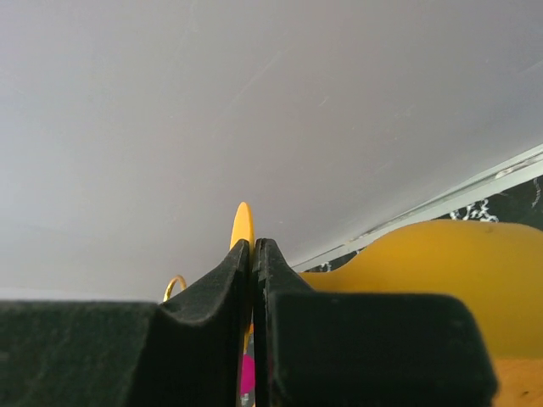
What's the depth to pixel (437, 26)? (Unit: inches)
9.9 inches

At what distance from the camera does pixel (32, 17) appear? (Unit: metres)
0.241 metres

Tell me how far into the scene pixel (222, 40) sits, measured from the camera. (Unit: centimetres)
26.0 centimetres

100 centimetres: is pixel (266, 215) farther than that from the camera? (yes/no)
no

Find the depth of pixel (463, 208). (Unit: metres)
0.421 metres

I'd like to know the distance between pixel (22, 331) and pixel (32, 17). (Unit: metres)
0.298 metres

